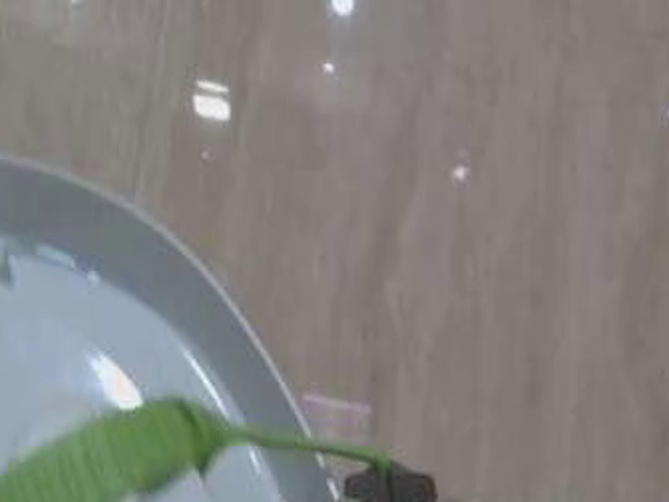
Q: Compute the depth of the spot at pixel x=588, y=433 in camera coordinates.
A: 23.0 in from the camera.
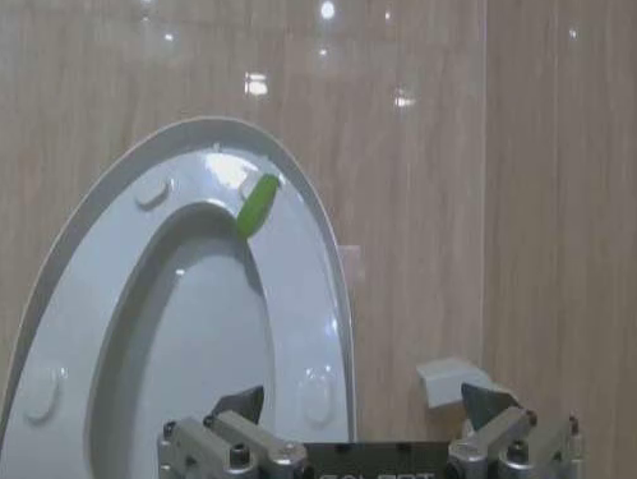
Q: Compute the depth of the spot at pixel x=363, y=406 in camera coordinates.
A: 30.5 in from the camera.
